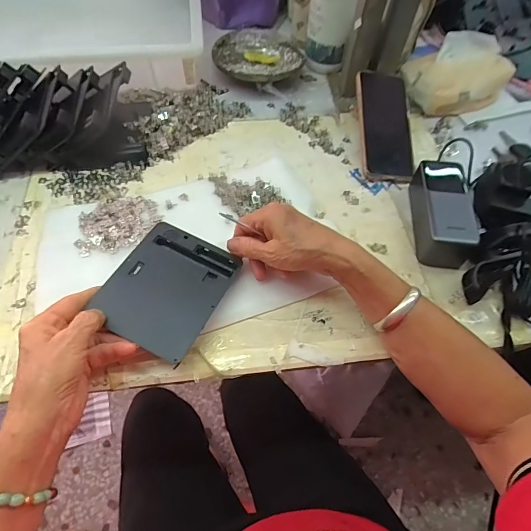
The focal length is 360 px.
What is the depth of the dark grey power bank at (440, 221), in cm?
44.2
